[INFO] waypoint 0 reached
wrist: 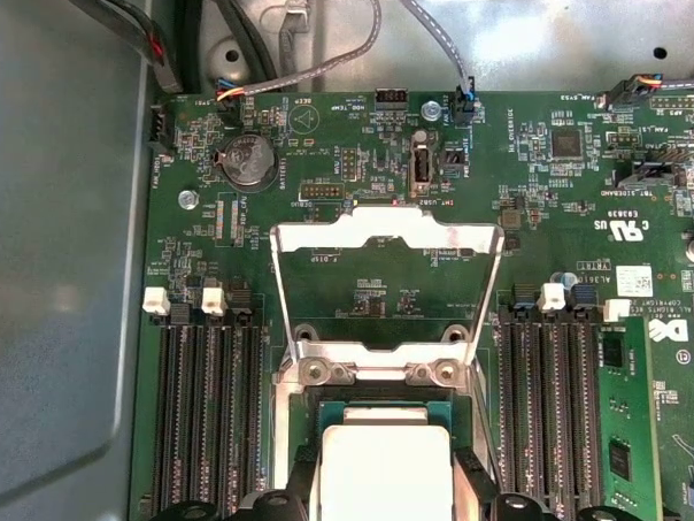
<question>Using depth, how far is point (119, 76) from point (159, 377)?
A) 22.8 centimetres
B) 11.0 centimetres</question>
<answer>B</answer>
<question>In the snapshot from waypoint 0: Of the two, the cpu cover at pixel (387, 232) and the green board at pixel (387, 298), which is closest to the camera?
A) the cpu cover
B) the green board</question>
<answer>A</answer>
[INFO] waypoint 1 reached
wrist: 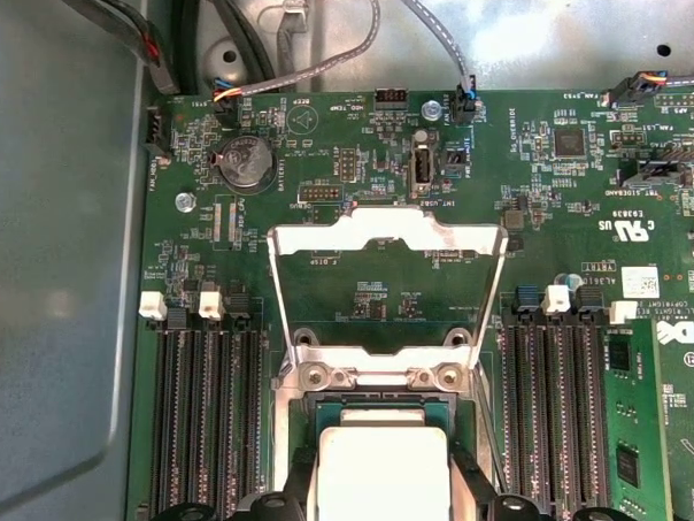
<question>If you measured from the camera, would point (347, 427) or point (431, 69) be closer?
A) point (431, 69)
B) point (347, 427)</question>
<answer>B</answer>
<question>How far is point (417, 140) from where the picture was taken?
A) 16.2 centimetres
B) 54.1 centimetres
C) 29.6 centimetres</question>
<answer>A</answer>
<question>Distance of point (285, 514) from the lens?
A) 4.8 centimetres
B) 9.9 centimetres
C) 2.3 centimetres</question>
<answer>B</answer>
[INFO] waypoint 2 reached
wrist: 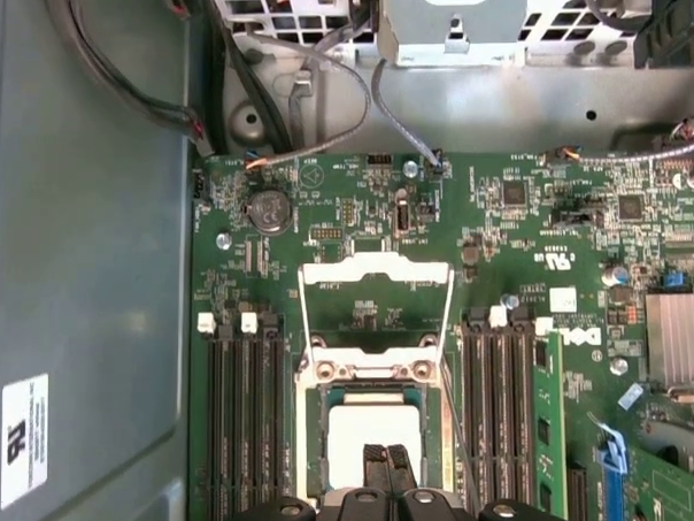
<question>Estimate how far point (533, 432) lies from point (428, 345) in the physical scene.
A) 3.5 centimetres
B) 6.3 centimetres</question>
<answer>B</answer>
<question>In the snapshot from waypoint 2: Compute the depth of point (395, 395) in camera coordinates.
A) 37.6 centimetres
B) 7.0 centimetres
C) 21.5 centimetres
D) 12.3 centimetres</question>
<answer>C</answer>
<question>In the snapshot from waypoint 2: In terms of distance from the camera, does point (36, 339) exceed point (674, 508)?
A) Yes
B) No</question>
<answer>B</answer>
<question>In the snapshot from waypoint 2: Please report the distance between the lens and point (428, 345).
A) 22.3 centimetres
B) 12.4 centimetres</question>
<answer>A</answer>
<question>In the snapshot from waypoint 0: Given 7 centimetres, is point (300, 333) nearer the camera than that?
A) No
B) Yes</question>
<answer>A</answer>
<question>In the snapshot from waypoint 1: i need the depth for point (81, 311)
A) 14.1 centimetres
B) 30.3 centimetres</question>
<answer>A</answer>
